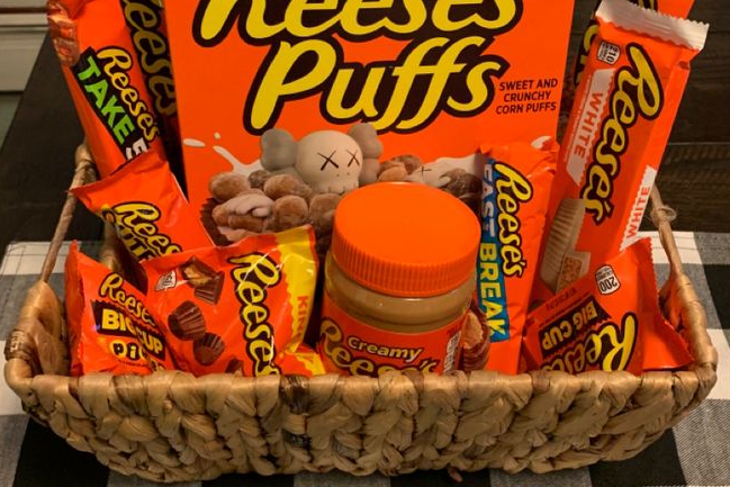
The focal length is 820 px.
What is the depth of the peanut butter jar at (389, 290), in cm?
46.5
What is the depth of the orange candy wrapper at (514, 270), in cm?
57.3
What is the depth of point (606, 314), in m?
0.519
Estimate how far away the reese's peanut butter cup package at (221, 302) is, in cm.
53.2
